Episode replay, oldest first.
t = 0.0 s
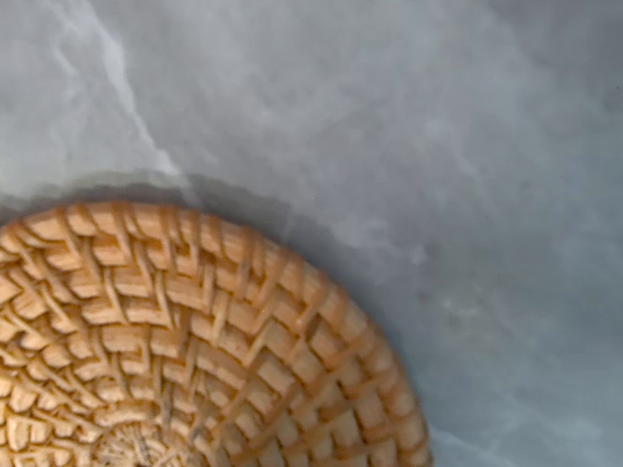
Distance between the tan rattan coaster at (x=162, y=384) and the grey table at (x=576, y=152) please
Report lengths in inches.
2.8 inches
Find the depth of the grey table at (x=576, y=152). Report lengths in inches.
2.9 inches
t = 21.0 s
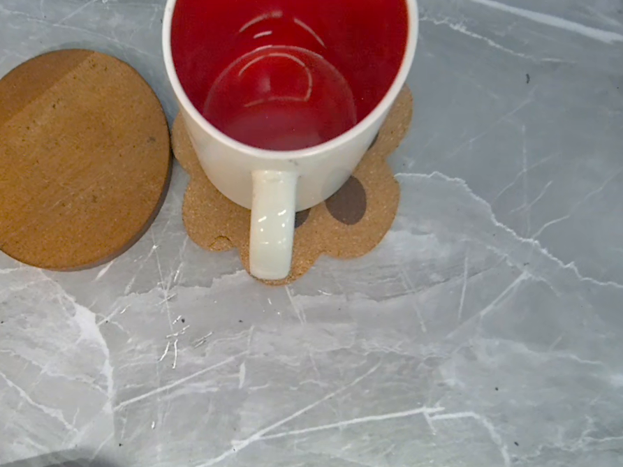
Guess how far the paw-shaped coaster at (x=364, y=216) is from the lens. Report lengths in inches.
9.3 inches
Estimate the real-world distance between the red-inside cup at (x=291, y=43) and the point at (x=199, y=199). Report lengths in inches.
3.2 inches
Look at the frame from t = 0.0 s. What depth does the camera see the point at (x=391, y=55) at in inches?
2.7 inches
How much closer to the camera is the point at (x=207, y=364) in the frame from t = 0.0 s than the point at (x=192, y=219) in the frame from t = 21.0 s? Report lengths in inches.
5.9 inches
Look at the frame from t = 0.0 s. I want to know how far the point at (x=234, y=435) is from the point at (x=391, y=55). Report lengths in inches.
2.5 inches
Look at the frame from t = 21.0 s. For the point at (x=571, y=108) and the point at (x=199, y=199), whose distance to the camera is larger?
the point at (x=571, y=108)
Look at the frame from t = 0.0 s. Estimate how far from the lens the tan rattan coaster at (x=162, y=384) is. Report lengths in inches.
3.1 inches
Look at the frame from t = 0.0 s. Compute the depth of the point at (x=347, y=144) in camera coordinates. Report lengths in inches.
2.8 inches
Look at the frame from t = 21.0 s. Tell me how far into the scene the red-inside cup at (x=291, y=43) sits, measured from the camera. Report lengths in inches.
9.1 inches
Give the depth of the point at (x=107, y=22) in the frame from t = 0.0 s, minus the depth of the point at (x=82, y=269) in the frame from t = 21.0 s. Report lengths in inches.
-6.1 inches
